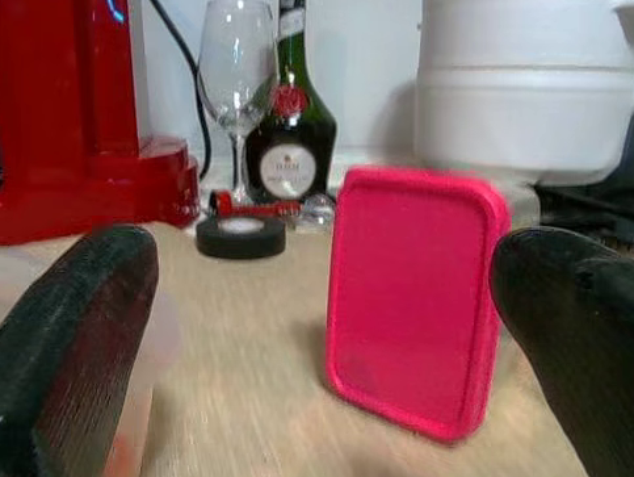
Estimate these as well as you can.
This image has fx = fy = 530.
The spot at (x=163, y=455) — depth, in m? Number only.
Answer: 0.181
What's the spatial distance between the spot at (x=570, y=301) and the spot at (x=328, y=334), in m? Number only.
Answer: 0.140
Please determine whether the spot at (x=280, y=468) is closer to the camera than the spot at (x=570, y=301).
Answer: No.
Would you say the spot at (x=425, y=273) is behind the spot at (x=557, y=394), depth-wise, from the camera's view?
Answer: Yes.
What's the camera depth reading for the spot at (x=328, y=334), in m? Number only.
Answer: 0.213
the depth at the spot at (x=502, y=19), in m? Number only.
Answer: 0.443
